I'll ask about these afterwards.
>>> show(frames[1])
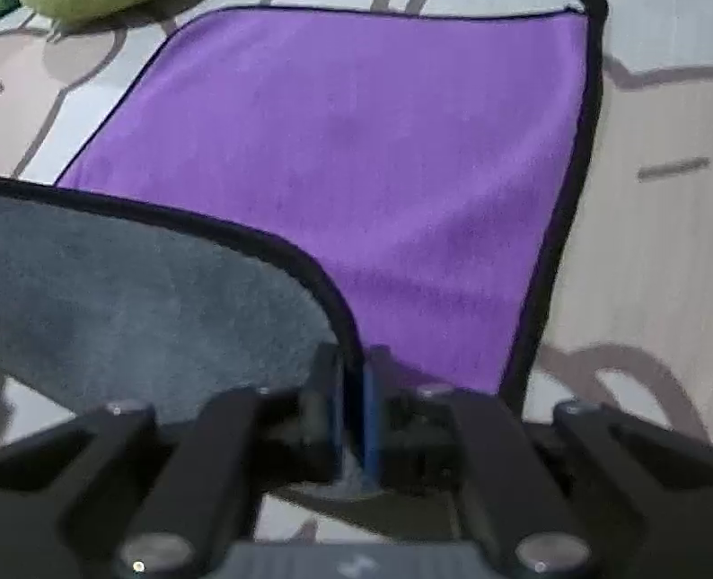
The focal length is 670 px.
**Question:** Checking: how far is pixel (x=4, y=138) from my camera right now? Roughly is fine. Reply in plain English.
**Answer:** 442 millimeters from the camera.

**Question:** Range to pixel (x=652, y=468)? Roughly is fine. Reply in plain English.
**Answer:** Roughly 77 millimeters from the viewpoint.

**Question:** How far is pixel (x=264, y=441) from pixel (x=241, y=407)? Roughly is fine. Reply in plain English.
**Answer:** Estimated: 6 millimeters.

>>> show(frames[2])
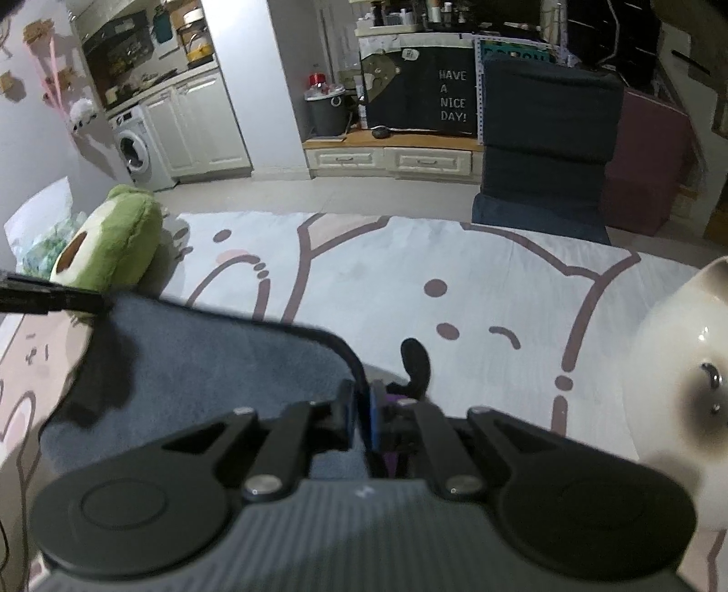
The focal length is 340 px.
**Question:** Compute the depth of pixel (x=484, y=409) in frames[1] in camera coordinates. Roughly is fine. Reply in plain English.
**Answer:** It's about 93 millimeters away.

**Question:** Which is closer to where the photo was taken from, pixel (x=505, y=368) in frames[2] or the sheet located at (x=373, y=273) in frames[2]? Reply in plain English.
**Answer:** Pixel (x=505, y=368) in frames[2] sits closer.

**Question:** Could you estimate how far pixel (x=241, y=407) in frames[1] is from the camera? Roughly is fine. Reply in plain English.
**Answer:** Pixel (x=241, y=407) in frames[1] sits about 95 millimeters away.

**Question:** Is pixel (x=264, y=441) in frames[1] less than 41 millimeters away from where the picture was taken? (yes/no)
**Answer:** No.

